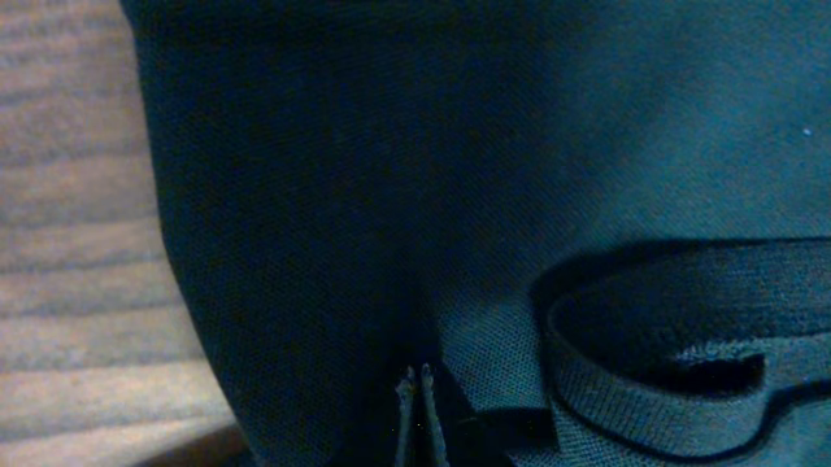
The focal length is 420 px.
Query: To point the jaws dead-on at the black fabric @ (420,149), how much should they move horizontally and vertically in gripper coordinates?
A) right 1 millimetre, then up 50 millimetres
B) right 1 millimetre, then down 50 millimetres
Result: A
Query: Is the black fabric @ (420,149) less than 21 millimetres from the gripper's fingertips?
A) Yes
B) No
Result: B
